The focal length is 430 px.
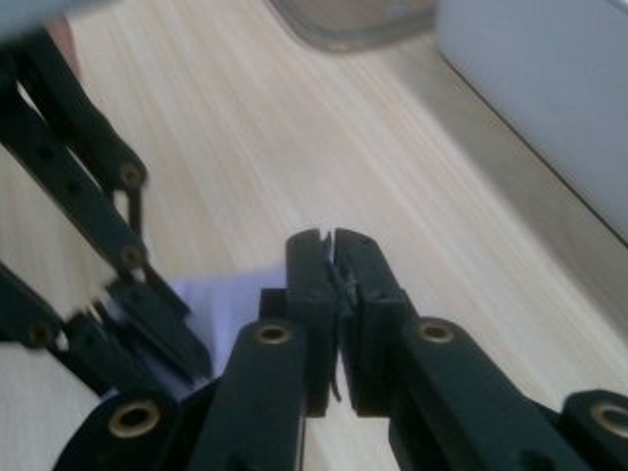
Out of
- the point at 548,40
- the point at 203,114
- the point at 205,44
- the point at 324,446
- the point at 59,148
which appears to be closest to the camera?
the point at 59,148

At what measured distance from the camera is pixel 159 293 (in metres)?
0.131

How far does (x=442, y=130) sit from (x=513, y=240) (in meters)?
0.069

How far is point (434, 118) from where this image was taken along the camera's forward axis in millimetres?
229

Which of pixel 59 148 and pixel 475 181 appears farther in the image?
pixel 475 181

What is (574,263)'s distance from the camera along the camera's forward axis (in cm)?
18.5

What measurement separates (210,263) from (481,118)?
0.519 feet

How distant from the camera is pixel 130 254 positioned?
0.123 meters

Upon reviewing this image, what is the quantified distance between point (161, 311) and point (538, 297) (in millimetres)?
146

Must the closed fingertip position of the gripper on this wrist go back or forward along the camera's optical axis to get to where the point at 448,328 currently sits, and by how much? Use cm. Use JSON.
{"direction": "back", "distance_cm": 4.7}

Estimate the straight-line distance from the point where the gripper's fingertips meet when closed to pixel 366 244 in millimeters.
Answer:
26

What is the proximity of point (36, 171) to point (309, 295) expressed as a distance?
0.082 metres

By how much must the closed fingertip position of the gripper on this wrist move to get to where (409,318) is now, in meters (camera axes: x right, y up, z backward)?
(0.013, -0.007, 0.044)

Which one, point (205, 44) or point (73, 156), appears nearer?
point (73, 156)

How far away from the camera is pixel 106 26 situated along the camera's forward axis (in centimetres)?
27.1

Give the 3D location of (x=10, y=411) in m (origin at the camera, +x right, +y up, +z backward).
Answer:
(-0.113, -0.066, -0.152)

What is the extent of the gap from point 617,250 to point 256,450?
0.198 meters

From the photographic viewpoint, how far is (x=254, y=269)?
183 millimetres

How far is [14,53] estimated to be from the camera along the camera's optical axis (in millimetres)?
96

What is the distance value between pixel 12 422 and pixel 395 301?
15.9cm

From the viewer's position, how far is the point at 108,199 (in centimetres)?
12.0

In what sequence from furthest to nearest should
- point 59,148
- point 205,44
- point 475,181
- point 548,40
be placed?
point 205,44 → point 475,181 → point 548,40 → point 59,148

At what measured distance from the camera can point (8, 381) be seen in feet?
0.515

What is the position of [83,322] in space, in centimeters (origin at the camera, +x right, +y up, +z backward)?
(-6.5, -2.5, -11.5)

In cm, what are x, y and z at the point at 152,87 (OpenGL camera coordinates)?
(-9.4, 8.6, -24.2)

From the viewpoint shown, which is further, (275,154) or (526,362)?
(275,154)

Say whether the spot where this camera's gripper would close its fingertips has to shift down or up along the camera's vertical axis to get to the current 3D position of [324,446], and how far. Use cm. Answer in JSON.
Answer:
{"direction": "down", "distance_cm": 6.7}
